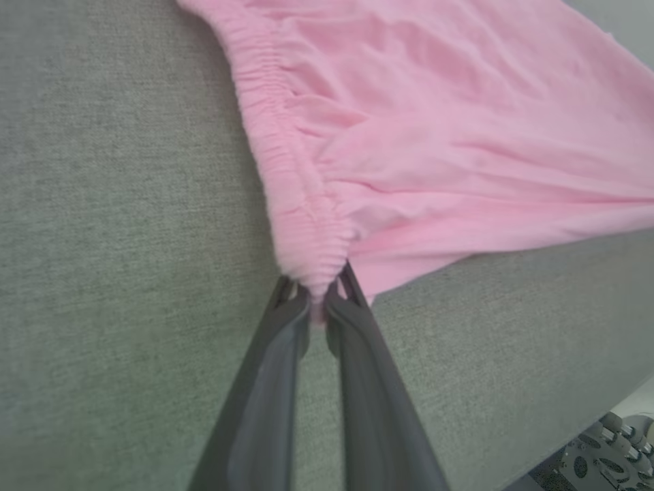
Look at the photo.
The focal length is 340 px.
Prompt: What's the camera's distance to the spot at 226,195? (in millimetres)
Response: 124 mm

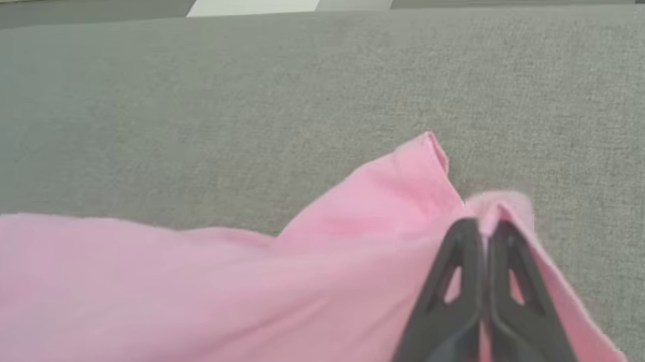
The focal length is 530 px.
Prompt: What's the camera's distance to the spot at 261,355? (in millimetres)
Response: 198 mm

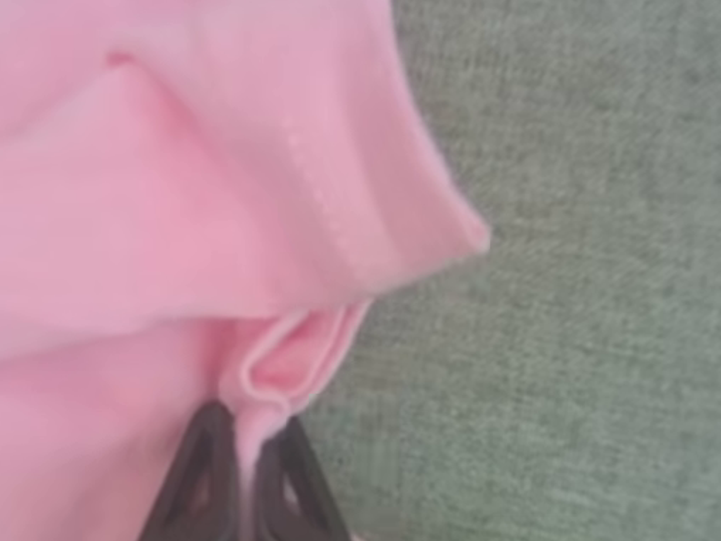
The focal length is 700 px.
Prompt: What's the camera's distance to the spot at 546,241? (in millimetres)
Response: 105 mm

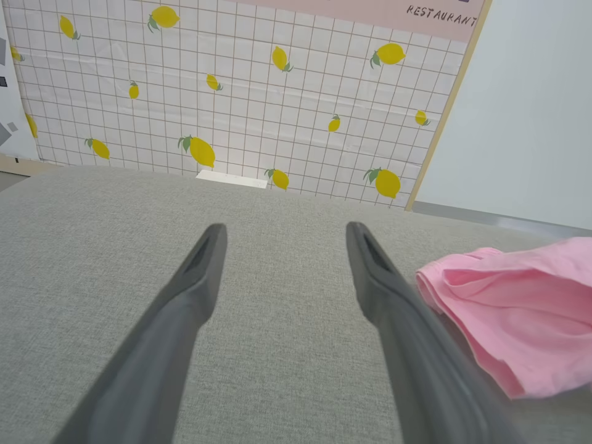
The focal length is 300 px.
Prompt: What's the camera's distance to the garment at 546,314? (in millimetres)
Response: 224 mm

